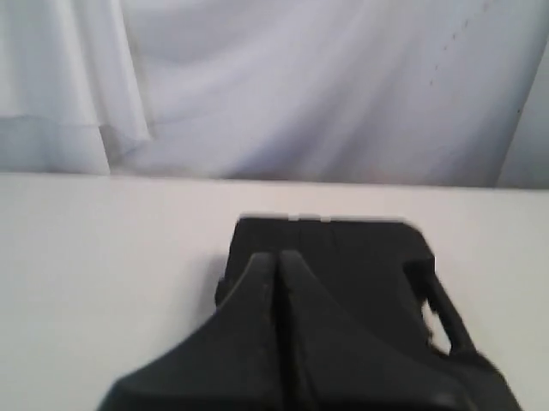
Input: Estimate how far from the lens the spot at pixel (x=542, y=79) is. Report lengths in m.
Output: I'd estimate 0.807 metres.
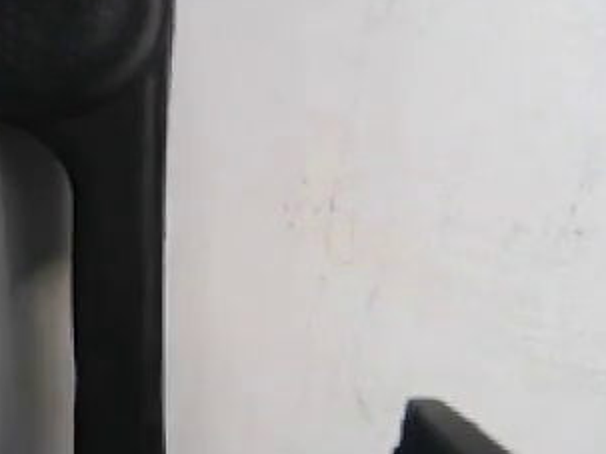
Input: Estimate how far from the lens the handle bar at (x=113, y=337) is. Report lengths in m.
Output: I'd estimate 0.136 metres.
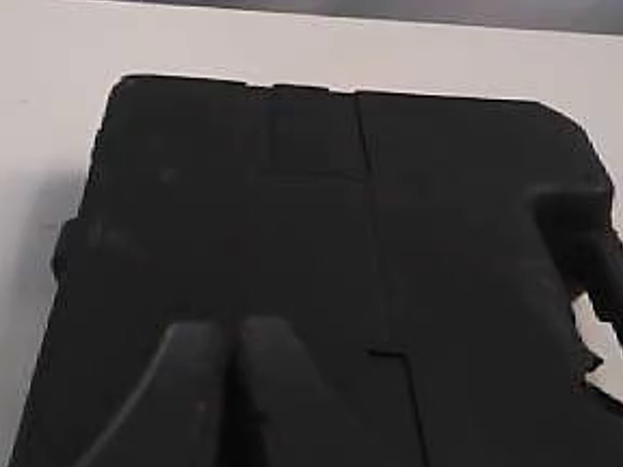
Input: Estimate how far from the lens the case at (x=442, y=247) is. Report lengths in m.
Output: I'd estimate 0.357 metres.
